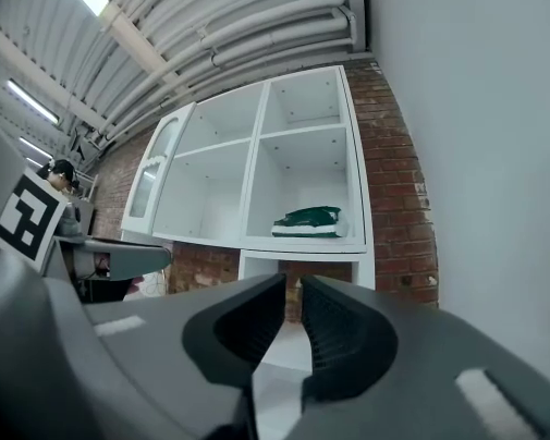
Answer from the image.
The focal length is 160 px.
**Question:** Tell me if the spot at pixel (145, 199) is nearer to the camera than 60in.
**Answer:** yep

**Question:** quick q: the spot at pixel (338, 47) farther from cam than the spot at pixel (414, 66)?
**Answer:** yep

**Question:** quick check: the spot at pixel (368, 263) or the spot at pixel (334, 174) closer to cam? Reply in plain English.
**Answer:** The nearer one is the spot at pixel (368, 263).

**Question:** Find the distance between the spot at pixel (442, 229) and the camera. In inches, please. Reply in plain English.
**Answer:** Depth: 15.8in.

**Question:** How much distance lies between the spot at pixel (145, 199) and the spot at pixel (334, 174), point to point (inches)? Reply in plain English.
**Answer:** The distance is about 32.1in.

